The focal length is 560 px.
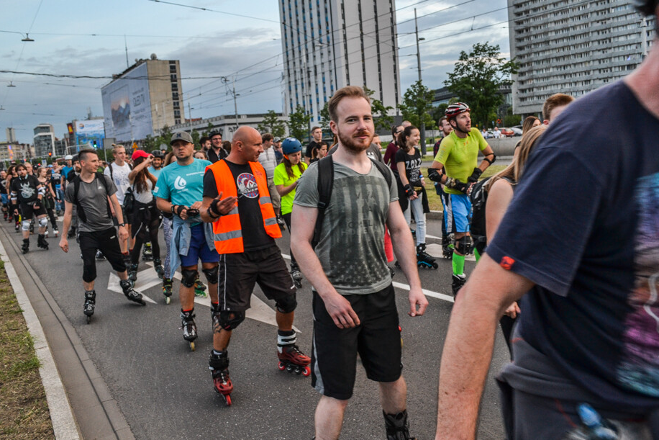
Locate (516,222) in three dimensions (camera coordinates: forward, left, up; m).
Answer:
(1.11, -0.37, -0.01)

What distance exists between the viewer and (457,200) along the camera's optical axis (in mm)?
6923

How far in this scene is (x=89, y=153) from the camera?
7.32 meters

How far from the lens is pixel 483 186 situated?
3469 millimetres

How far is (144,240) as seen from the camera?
9423 mm

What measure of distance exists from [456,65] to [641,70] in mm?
34566

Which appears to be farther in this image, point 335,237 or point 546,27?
point 546,27

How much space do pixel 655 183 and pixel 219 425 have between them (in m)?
3.78

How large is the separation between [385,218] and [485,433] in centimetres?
166

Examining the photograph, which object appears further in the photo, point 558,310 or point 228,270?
point 228,270

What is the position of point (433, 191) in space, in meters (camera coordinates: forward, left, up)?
(16.74, -3.12, 0.86)

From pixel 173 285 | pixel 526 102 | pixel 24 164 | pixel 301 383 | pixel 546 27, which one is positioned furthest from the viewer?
pixel 526 102

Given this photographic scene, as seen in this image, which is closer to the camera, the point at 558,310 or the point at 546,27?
the point at 558,310

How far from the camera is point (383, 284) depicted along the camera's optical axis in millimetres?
3061

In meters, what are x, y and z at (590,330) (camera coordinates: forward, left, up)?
(1.14, -0.53, -0.22)

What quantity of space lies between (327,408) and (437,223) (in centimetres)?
962

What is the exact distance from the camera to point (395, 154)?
28.2 ft

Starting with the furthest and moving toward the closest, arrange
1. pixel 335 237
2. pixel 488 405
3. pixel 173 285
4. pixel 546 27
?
pixel 546 27 > pixel 173 285 > pixel 488 405 > pixel 335 237

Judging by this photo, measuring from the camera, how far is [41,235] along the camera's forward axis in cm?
1451

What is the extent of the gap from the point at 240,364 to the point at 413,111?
3169 centimetres

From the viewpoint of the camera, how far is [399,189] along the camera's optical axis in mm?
8207

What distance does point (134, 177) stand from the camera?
888cm

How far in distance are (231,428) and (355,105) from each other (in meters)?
2.54
